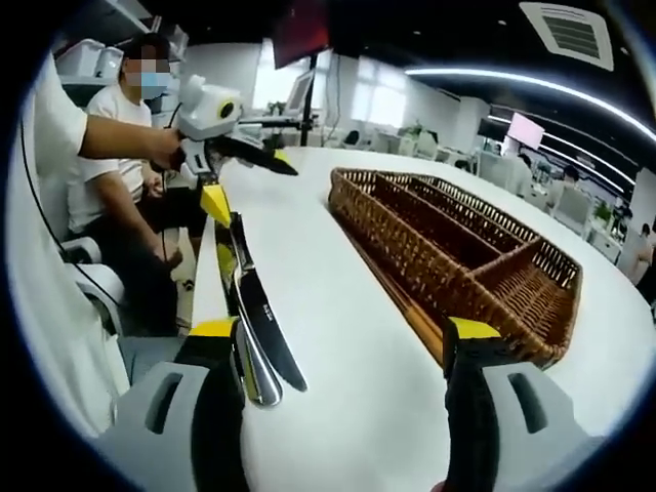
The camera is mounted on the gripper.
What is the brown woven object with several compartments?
A wicker basket

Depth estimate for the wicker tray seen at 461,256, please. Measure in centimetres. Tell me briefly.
That's 22.0cm.

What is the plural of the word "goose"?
Geese

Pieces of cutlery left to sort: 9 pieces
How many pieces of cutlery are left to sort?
There are 9 pieces of cutlery left to sort.

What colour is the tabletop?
White

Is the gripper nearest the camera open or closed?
The gripper is open, with its two jaws wide apart.

